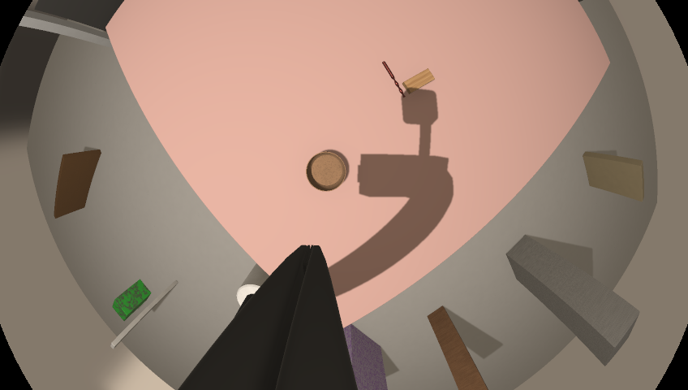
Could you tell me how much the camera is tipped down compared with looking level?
Roughly 77 degrees
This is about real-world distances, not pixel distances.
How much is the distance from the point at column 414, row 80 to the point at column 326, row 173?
Roughly 208 millimeters
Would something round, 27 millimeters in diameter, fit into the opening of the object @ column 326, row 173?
Yes
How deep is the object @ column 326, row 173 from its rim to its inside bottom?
Roughly 20 millimeters
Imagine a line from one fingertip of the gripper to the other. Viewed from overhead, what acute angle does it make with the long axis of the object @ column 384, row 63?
Roughly 60 degrees
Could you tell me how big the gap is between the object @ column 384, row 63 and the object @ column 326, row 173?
Roughly 141 millimeters
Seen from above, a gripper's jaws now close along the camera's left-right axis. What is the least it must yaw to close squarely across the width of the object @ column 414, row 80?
Roughly 56 degrees
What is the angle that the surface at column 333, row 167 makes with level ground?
Roughly 0 degrees
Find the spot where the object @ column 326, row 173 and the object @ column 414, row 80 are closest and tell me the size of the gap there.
Roughly 154 millimeters
